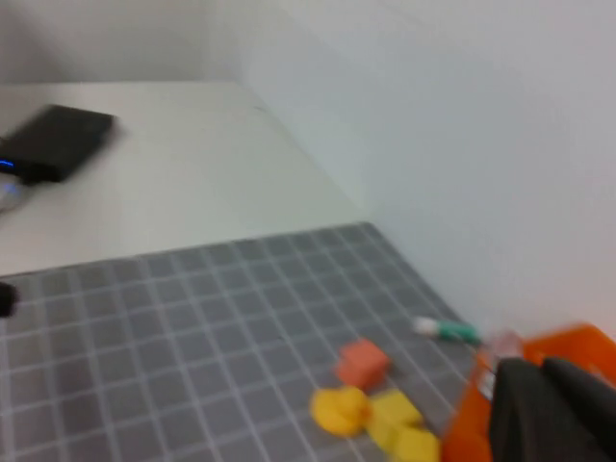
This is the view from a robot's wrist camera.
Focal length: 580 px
<question>What is the distance between the camera and the surface at (x=244, y=342)? Tell me briefly.</question>
<answer>Estimated at 63.8 cm.</answer>
<question>What is the distance between the camera and the surface at (x=165, y=113)? Tell me briefly.</question>
<answer>Estimated at 108.0 cm.</answer>
<question>What is the distance between the camera and the surface at (x=404, y=124)? Tell me briefly.</question>
<answer>Estimated at 75.6 cm.</answer>
<question>What is the distance between the camera and the surface at (x=177, y=154)? Tell me briefly.</question>
<answer>Estimated at 95.8 cm.</answer>
